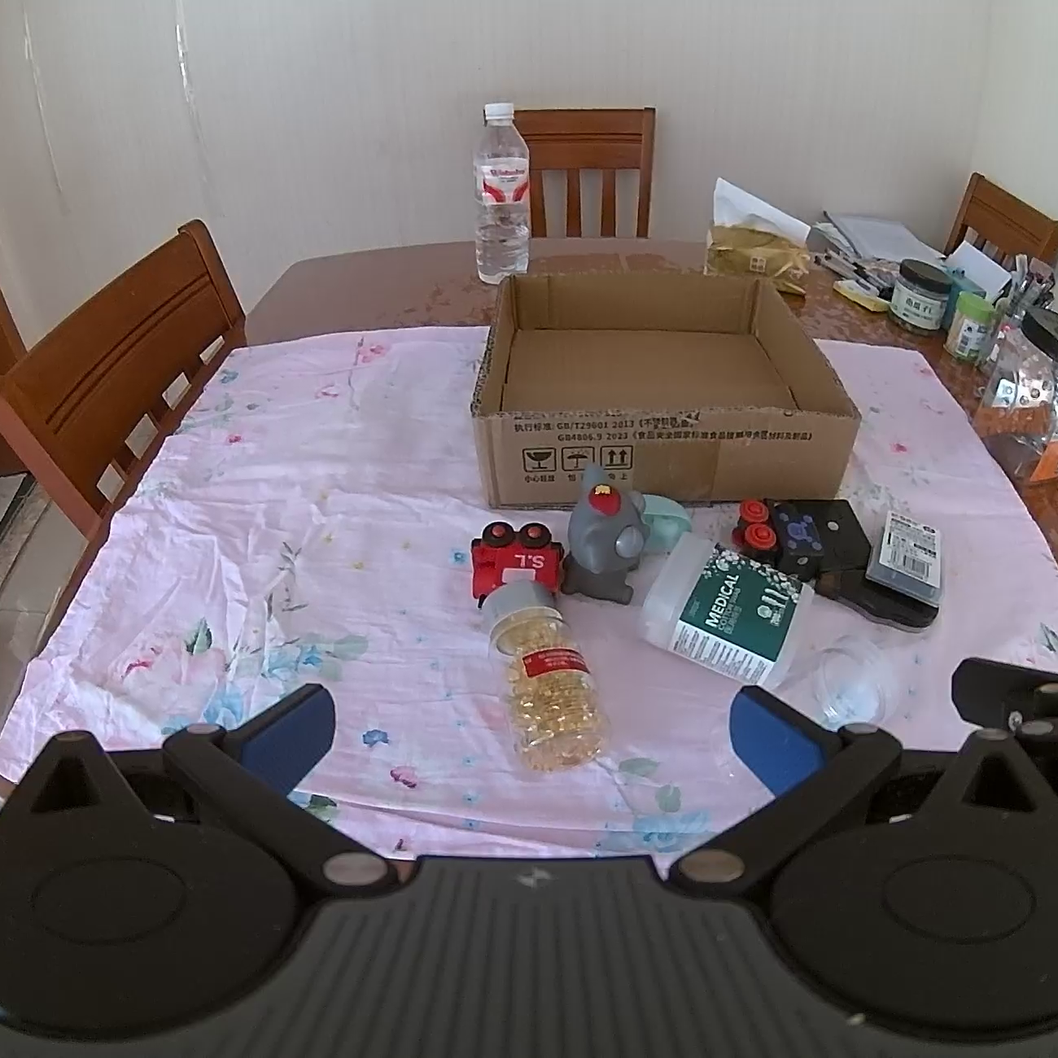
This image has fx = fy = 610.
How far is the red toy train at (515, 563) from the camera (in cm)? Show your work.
Real span: about 5.2 cm
Endpoints: (471, 563), (561, 563)
Apparent span = 561 - 471 = 90 px
Depth = focal length * real span / apparent span = 610 * 5.2 / 90 = 35.2 cm
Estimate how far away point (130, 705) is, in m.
0.301
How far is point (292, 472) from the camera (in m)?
0.436
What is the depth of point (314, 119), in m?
1.104
